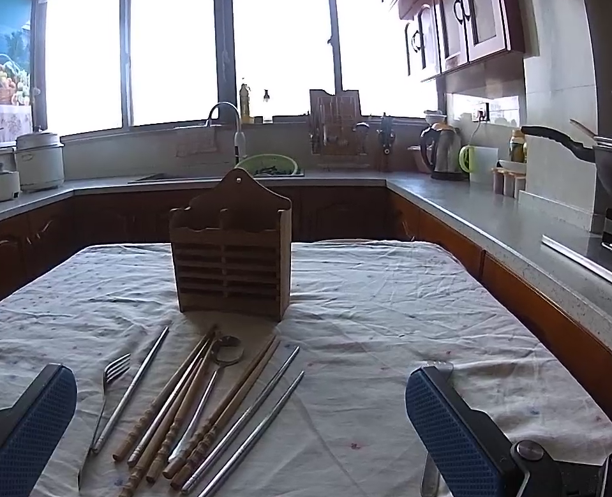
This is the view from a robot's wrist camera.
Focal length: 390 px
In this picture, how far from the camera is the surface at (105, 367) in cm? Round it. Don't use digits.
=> Thirty-six centimetres.
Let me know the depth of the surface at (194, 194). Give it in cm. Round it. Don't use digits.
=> One hundred sixty-two centimetres.
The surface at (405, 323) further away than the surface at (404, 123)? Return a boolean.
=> False
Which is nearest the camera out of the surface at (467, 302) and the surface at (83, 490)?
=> The surface at (83, 490).
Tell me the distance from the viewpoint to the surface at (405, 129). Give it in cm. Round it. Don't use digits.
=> Two hundred two centimetres.
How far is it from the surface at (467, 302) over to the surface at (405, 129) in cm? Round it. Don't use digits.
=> One hundred sixty-eight centimetres.
